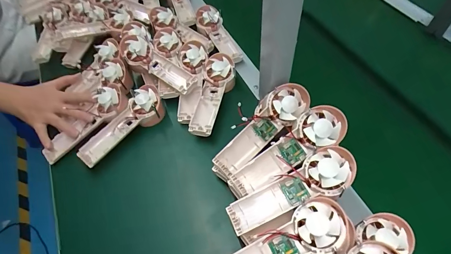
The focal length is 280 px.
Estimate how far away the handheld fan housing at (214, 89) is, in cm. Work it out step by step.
Edge pixels: (224, 53), (202, 136)
Physical span ~ 16.4 cm
Span in the image = sqrt((224 - 202)**2 + (136 - 53)**2) = 86 px
Distance from the camera = focal length * physical span / span in the image = 280 * 16.4 / 86 = 53.4 cm
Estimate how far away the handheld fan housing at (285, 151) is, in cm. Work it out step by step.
Edge pixels: (227, 182), (343, 115)
Physical span ~ 19.4 cm
Span in the image = sqrt((343 - 227)**2 + (182 - 115)**2) = 134 px
Distance from the camera = focal length * physical span / span in the image = 280 * 19.4 / 134 = 40.5 cm
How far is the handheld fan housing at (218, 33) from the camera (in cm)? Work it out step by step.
Edge pixels: (202, 5), (235, 64)
Physical span ~ 15.3 cm
Span in the image = sqrt((235 - 202)**2 + (64 - 5)**2) = 68 px
Distance from the camera = focal length * physical span / span in the image = 280 * 15.3 / 68 = 63.0 cm
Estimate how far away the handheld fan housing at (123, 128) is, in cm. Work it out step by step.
Edge pixels: (85, 165), (158, 92)
Physical span ~ 18.5 cm
Span in the image = sqrt((158 - 85)**2 + (165 - 92)**2) = 103 px
Distance from the camera = focal length * physical span / span in the image = 280 * 18.5 / 103 = 50.3 cm
